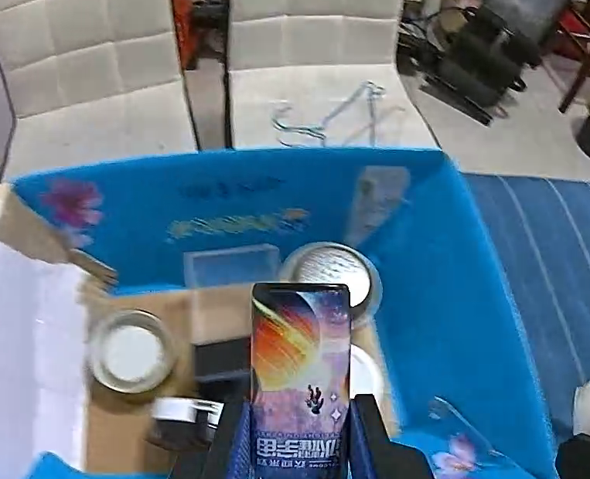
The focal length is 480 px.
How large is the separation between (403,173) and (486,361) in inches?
6.11

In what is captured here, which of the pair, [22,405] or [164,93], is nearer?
[22,405]

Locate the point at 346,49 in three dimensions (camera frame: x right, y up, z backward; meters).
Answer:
(0.122, 0.462, -1.072)

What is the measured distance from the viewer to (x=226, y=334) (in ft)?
1.208

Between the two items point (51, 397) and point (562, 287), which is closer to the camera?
point (51, 397)

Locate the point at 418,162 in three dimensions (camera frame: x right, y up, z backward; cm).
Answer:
(9.5, 6.0, -35.1)

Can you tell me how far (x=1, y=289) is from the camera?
0.919 feet

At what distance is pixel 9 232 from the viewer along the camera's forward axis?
30.0 cm

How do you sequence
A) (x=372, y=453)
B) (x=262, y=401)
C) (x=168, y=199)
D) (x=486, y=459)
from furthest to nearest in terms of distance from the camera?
1. (x=168, y=199)
2. (x=486, y=459)
3. (x=262, y=401)
4. (x=372, y=453)

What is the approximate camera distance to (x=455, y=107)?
1.721 meters

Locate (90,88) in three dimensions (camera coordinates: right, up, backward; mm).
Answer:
(-479, 365, -1004)

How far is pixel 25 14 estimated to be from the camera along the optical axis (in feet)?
2.697

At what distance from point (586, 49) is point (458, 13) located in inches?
22.92

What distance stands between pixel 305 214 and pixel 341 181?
3.9 centimetres

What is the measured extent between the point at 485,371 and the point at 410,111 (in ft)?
2.773

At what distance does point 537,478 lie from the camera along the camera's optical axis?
22.4 centimetres

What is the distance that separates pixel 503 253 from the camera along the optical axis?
460 mm

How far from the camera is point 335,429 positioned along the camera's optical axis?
111 millimetres

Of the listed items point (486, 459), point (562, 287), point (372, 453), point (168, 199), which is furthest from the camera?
point (562, 287)

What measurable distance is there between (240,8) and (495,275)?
88.8 centimetres

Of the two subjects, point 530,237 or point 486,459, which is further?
point 530,237

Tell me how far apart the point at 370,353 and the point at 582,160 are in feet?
5.708

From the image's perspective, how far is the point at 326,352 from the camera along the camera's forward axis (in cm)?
11.5
